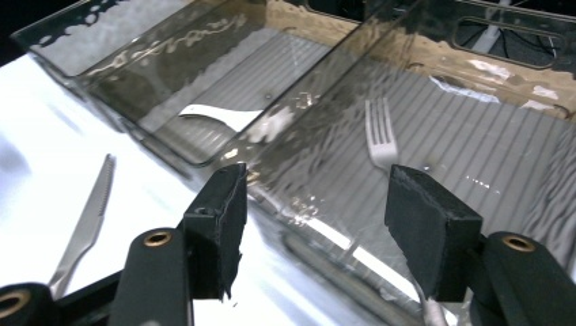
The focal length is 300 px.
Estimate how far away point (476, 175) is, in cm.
23.3
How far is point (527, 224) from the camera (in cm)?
20.0
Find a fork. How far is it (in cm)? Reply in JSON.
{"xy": [382, 150], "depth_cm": 25.7}
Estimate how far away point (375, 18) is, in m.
0.262
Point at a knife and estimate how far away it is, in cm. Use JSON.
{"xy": [84, 234], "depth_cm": 24.9}
